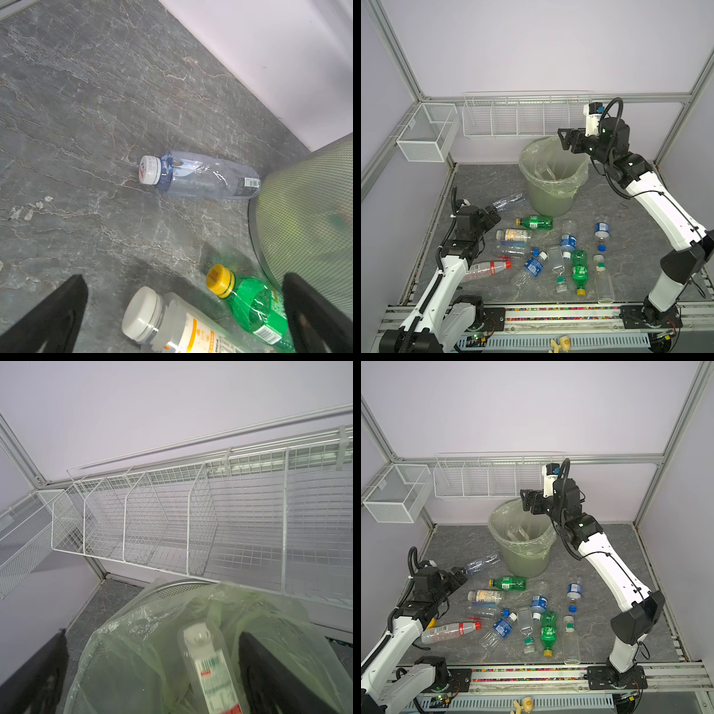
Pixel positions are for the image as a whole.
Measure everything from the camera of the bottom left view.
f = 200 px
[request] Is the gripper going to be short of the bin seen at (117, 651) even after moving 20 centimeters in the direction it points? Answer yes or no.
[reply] no
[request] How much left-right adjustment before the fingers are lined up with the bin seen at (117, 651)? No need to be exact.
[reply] left: 5 centimeters
